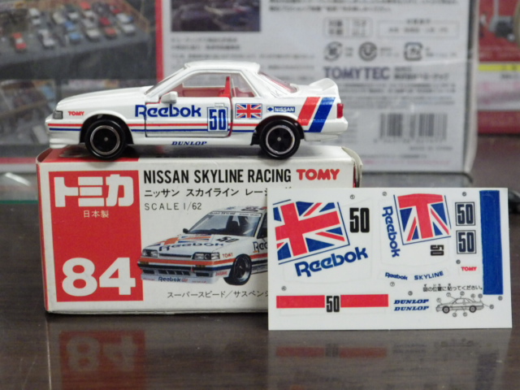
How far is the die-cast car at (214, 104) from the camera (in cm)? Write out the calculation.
Edge pixels: (45, 123), (347, 120)
Actual size ≈ 7.8 cm
Size in the image = √((347 - 45)² + (123 - 120)²) = 302 px
Focal length ≈ 890 px
Depth = focal length · actual size / size in the image = 890 · 7.8 / 302 = 23.0 cm
